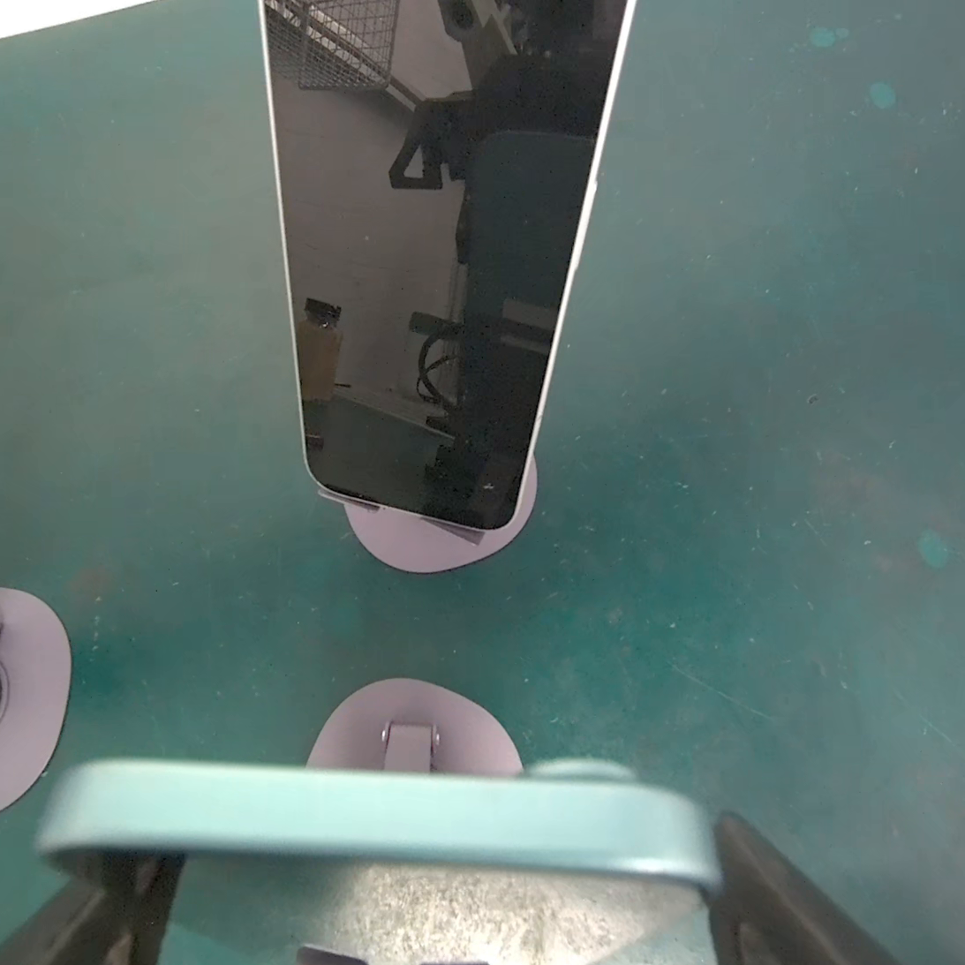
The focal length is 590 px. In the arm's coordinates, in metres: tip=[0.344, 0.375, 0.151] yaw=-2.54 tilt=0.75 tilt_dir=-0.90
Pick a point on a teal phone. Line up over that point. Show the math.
Teal phone: at (379, 817)
Going straight down, the gripper lands at: (456, 768)
Error right in the picture ≈ -0.003 m
Error up in the picture ≈ 0.012 m (measured in the arm's xy plane; from this camera angle, the point appears below the landing spot)
Picture right, in the arm's axes = (cos(yaw), sin(yaw)) = (cos(-2.54), sin(-2.54)) = (-0.824, -0.566)
Picture up, in the arm's axes = (-sin(yaw), cos(yaw)) = (0.566, -0.824)
Move = error right × picture right + error up × picture up = -0.003 × (-0.824, -0.566) + 0.012 × (0.566, -0.824) = (0.009, -0.008) m
Target = tip + move = (0.344, 0.375) + (0.009, -0.008) = (0.353, 0.367) m
Distance to move = √(0.009² + (-0.008)²) = 0.012 m
Lined up before the move (within 0.02 m)? 0.012 < 0.02, so yes
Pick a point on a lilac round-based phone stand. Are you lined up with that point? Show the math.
Lilac round-based phone stand: at (414, 725)
Going straight down, the gripper lands at: (456, 768)
Error right in the picture ≈ -0.016 m
Error up in the picture ≈ 0.014 m
Picture right, in the arm's axes = (cos(yaw), sin(yaw)) = (cos(-2.54), sin(-2.54)) = (-0.824, -0.566)
Picture up, in the arm's axes = (-sin(yaw), cos(yaw)) = (0.566, -0.824)
Move = error right × picture right + error up × picture up = -0.016 × (-0.824, -0.566) + 0.014 × (0.566, -0.824) = (0.021, -0.002) m
Target = tip + move = (0.344, 0.375) + (0.021, -0.002) = (0.365, 0.373) m
Distance to move = √(0.021² + (-0.002)²) = 0.021 m
Lined up (within 0.02 m)? 0.021 ≥ 0.02, so no
